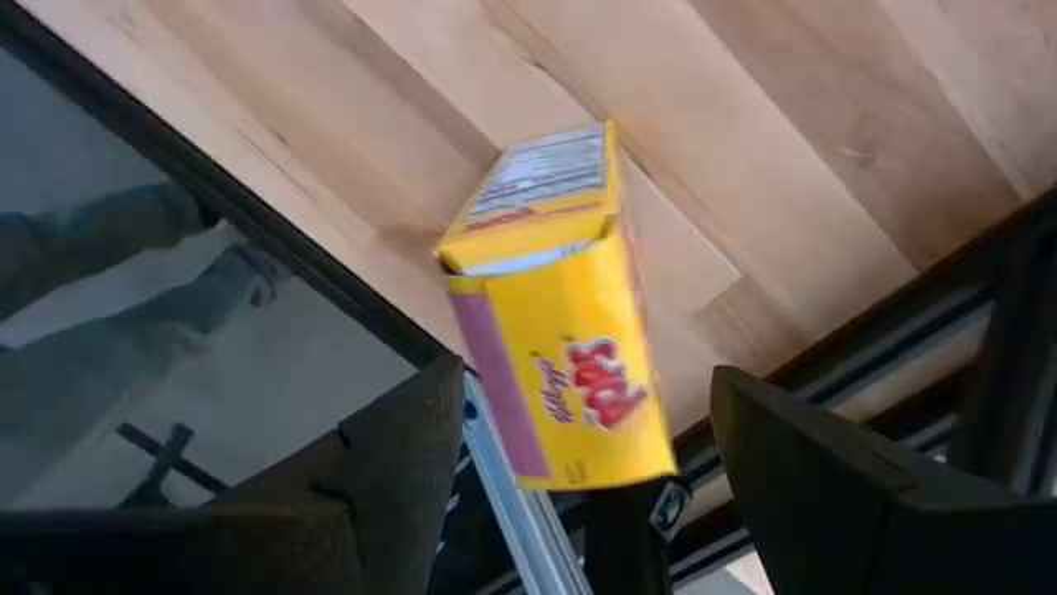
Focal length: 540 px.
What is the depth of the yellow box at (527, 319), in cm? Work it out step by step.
Actual size ≈ 3.8 cm
Opposite edges: (463, 331), (636, 300)
Size in pixels = sqrt((636 - 463)^2 + (331 - 300)^2) = 176 px
Distance = focal length * actual size / size in pixels = 540 * 3.8 / 176 = 11.7 cm
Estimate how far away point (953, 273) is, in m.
0.21
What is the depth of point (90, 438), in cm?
62.0
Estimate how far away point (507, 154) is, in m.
0.20
